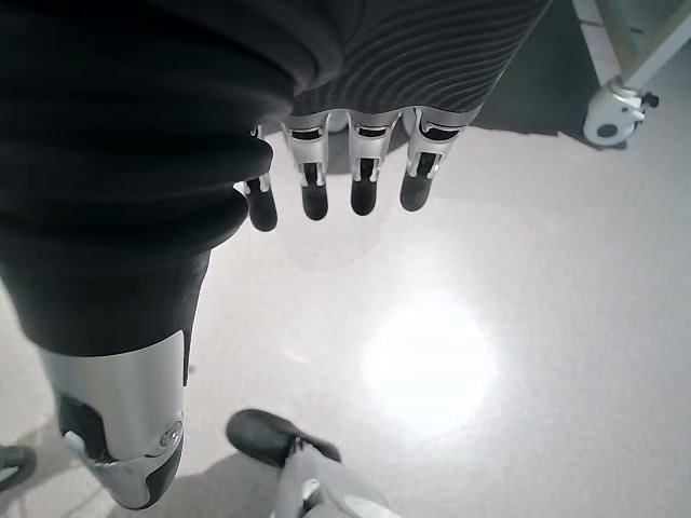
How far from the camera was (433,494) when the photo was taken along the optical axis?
51.2 cm

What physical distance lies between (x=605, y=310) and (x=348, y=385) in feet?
1.630

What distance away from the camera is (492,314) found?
0.602 meters

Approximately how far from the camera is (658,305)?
0.623 metres

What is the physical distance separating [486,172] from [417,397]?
1.551 feet

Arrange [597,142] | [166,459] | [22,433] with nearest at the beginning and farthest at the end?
[166,459] < [22,433] < [597,142]

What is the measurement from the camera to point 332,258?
0.623 m

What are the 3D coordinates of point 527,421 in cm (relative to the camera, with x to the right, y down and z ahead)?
(31.0, 26.4, 54.9)

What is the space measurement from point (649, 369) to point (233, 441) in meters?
0.724

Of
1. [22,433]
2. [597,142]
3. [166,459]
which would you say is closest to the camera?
[166,459]

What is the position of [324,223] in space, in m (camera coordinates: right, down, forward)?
(-0.031, -0.073, 0.645)

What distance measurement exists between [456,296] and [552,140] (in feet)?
1.417

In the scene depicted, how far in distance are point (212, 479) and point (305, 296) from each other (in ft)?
1.035

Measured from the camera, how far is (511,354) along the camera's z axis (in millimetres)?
581

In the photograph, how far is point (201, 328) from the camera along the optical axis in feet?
1.891

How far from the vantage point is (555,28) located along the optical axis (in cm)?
83.2

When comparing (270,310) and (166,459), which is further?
(270,310)

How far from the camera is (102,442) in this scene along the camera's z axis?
2.38 inches

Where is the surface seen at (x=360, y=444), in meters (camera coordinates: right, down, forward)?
(0.031, 0.291, 0.530)

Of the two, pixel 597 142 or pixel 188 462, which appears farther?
pixel 597 142

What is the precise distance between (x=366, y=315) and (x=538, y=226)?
393mm

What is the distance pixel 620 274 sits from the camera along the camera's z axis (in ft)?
2.096

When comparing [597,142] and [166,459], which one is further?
[597,142]
